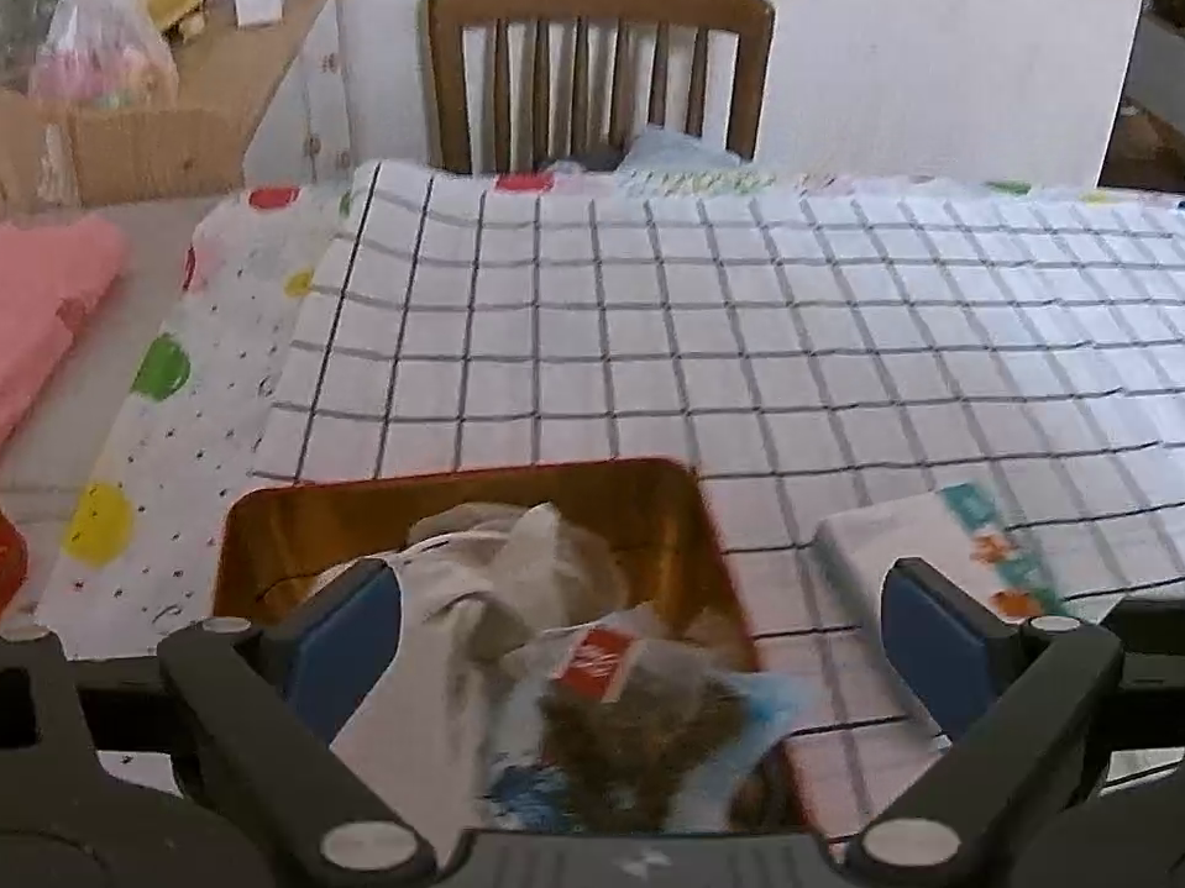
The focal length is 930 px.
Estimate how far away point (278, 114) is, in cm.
80.2
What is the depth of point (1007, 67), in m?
1.386
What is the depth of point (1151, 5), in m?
2.789
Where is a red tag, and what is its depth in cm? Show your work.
Position in the image: (599, 658)
Edge pixels: (580, 696), (614, 628)
Size in pixels = sqrt((614 - 580)^2 + (696 - 628)^2) = 76 px
Actual size ≈ 2.2 cm
Distance = focal length * actual size / size in pixels = 930 * 2.2 / 76 = 26.9 cm
